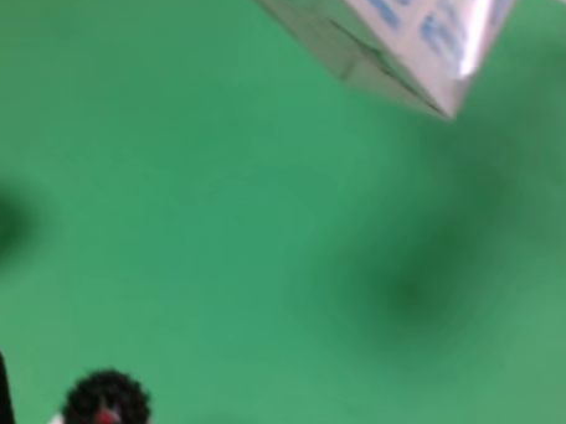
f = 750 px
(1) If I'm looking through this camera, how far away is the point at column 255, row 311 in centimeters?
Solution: 41.6
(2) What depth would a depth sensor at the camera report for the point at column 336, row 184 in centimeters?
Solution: 49.4
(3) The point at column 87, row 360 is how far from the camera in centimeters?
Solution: 37.4
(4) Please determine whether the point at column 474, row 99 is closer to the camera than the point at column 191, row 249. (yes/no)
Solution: no
